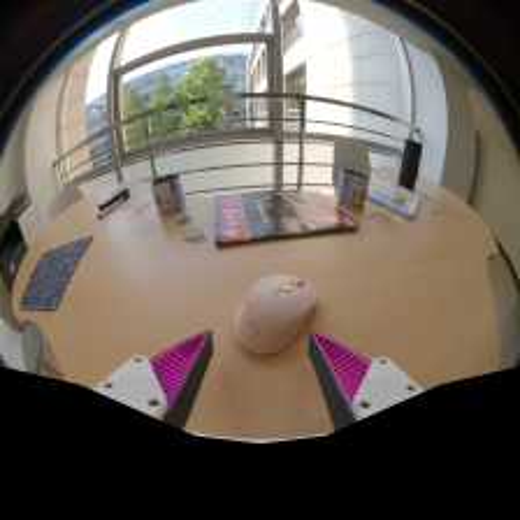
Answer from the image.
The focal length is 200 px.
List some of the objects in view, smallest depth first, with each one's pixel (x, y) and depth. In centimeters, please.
beige computer mouse: [275, 309]; 20.2 cm
printed cup: [168, 191]; 39.9 cm
magazine: [258, 214]; 41.2 cm
magazine: [393, 196]; 51.0 cm
white chair: [349, 152]; 121.6 cm

